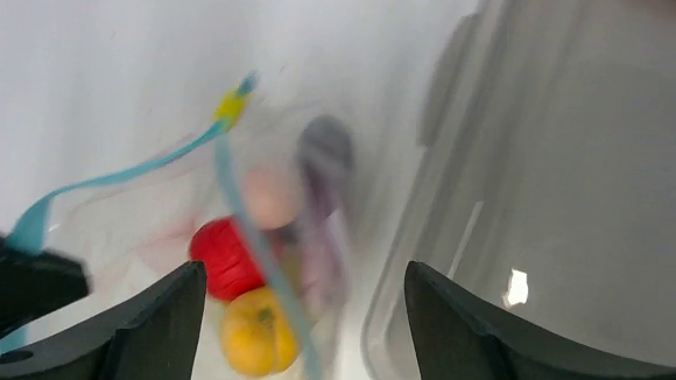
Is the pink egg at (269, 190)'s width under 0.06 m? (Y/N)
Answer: Y
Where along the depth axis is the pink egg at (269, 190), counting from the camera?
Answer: 32.8 cm
